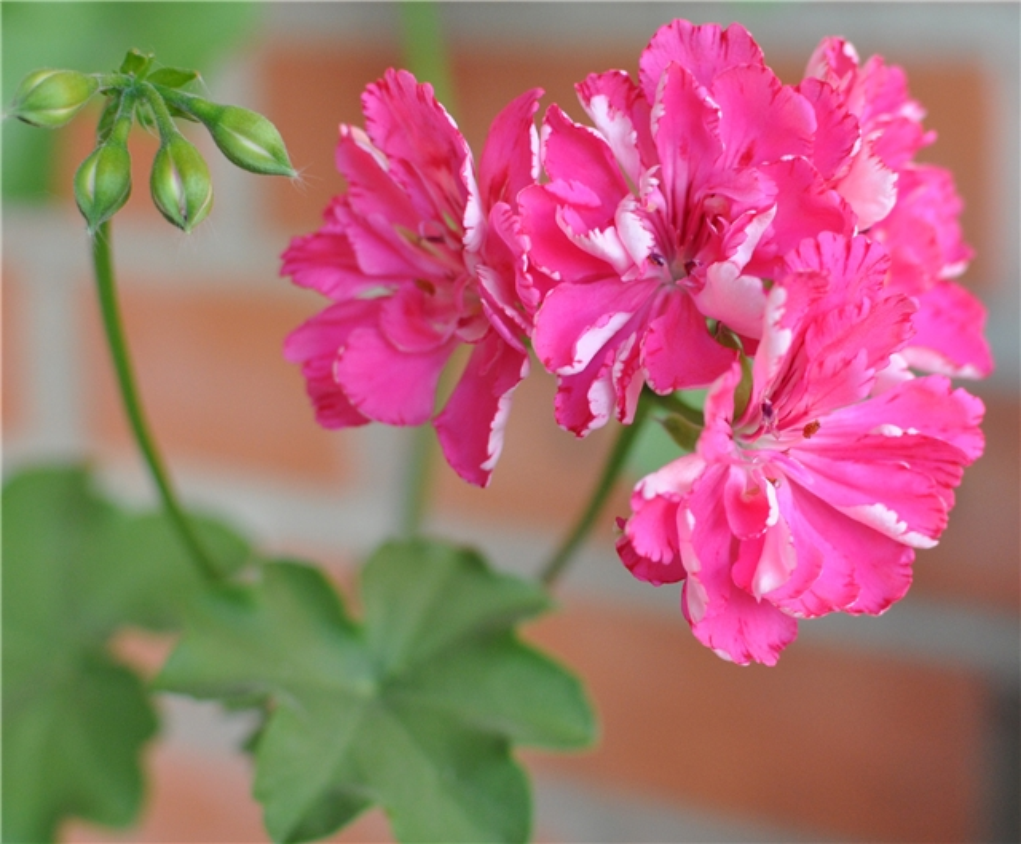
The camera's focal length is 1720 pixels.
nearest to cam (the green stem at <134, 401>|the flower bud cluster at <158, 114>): flower bud cluster
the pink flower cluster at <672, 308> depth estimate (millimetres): 239
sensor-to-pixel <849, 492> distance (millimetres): 247
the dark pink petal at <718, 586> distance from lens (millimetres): 238
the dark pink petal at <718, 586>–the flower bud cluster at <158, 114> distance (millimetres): 100
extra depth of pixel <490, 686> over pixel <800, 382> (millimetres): 71
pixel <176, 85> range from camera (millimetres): 246
